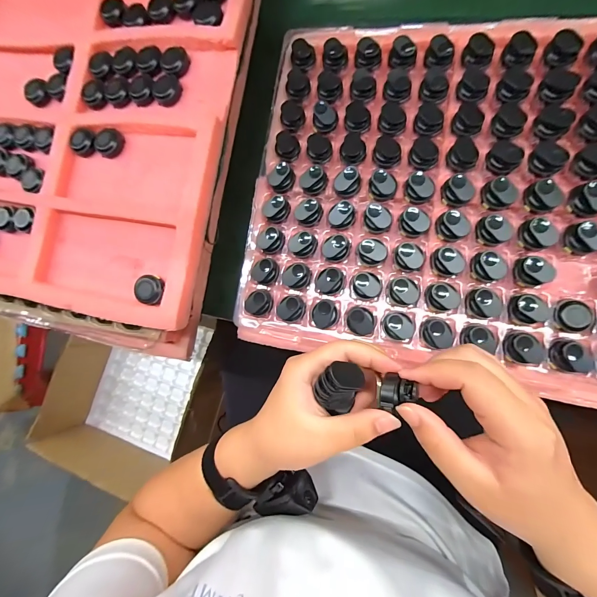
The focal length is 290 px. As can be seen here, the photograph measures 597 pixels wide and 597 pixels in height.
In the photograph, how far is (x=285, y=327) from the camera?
324mm

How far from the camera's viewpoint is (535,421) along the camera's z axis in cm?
15.4

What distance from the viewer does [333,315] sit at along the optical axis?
30.8cm

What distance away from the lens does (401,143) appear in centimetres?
31.2

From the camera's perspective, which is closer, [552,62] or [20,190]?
[552,62]

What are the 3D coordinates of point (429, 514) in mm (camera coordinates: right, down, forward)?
(150, 246, 332)

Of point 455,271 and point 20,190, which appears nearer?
point 455,271

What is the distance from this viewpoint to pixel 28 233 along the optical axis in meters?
0.322

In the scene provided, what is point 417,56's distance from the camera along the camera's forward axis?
0.314 meters

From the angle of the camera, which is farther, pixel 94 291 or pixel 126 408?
pixel 126 408

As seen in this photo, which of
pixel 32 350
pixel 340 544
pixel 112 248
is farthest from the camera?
pixel 32 350

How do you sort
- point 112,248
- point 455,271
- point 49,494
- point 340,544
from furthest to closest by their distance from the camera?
point 49,494 > point 112,248 > point 455,271 > point 340,544

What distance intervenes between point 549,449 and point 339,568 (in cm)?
17.1

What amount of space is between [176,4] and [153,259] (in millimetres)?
273

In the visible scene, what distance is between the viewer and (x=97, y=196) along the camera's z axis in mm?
314

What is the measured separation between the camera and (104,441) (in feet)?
2.956

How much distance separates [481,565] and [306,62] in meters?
0.618

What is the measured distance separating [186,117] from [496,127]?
316mm

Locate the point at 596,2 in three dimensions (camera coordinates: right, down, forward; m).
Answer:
(0.482, -0.479, 0.471)

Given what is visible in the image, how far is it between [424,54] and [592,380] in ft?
1.178

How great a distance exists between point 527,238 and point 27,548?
1836 millimetres

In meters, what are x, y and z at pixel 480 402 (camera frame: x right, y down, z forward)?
(0.101, 0.058, 0.162)

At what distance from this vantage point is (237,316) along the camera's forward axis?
13.23 inches
